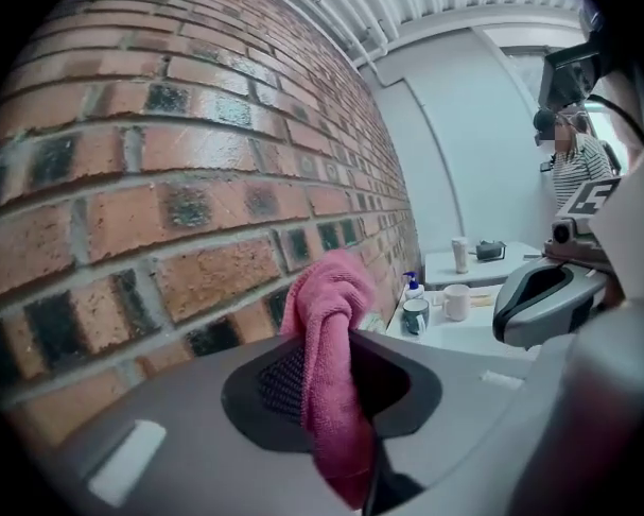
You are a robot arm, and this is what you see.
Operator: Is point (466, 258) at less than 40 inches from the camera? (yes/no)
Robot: Yes.
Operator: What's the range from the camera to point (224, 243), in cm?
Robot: 13.0 centimeters.
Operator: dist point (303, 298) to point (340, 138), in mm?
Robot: 402 millimeters.
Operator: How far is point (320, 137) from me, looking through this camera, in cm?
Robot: 27.1 centimeters.
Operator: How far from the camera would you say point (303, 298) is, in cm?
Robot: 10.5 centimeters.
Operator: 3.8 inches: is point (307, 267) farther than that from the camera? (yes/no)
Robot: Yes.
